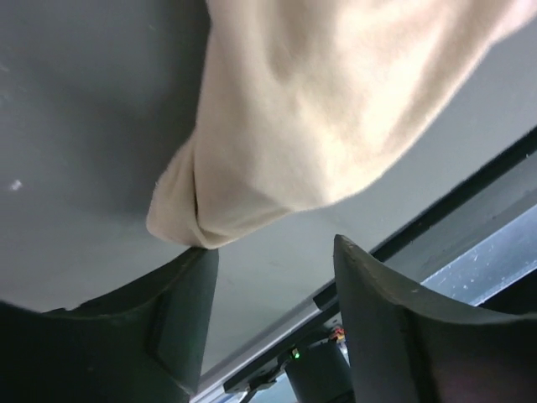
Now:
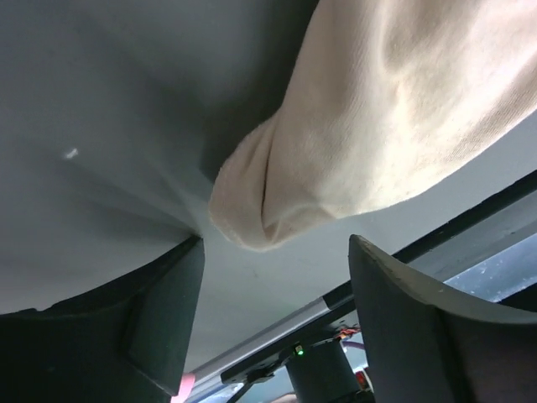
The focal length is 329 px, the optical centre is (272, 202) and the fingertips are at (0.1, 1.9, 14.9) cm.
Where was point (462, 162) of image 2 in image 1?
[395, 155]
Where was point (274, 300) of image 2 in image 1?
[258, 306]
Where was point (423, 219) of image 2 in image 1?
[392, 212]
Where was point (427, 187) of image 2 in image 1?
[368, 182]
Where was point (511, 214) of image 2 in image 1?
[487, 199]
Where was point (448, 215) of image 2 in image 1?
[419, 206]
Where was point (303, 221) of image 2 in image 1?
[242, 226]
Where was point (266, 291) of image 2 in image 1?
[247, 297]
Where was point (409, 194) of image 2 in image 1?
[351, 190]
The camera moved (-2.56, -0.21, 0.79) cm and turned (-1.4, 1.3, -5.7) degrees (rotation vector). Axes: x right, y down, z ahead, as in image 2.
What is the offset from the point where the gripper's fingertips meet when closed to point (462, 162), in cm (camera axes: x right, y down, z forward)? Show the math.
Same point in image 1: (395, 155)
Lens distortion: small
Without the rotation = (395, 155) rotated by (1.4, -1.3, 5.7) degrees = (391, 159)
Disparity in x = 391 - 462 = -71 px
Pixels from centre = 391 - 272 = 119 px
Depth = (focal length · move right - pixels from centre · move ahead) / disparity = (329 · (-2.56) - 119 · 0.79) / (-71) = (-842.24 - 94.01) / (-71) = -936.25 / (-71) = 13.2 cm
Right of the camera = (x - centre x) · depth / focal length = (462 - 272) · 13.2 / 329 = 7.6 cm
Down from the camera = (y - centre y) · depth / focal length = (162 - 202) · 13.2 / 329 = -1.6 cm
Offset = (right, down, depth) - fingertips = (7.6, -1.6, 13.2) - (0.1, 1.9, 14.9) = (7.5, -3.5, -1.7) cm
Between the fingers? no
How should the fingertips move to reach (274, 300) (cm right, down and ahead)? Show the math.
Same point in image 1: (258, 306)
Lens distortion: small
Without the rotation = (258, 306) rotated by (1.4, -1.3, 5.7) degrees = (241, 295)
Disparity in x = 241 - 274 = -33 px
Pixels from centre = 241 - 272 = -31 px
Depth = (focal length · move right - pixels from centre · move ahead) / disparity = (329 · (-2.56) - (-31) · 0.79) / (-33) = (-842.24 - (-24.49)) / (-33) = -817.75 / (-33) = 24.8 cm
Right of the camera = (x - centre x) · depth / focal length = (274 - 272) · 24.8 / 329 = 0.2 cm
Down from the camera = (y - centre y) · depth / focal length = (300 - 202) · 24.8 / 329 = 7.4 cm
Offset = (right, down, depth) - fingertips = (0.2, 7.4, 24.8) - (0.1, 1.9, 14.9) = (0.1, 5.5, 9.9) cm
Between the fingers? no
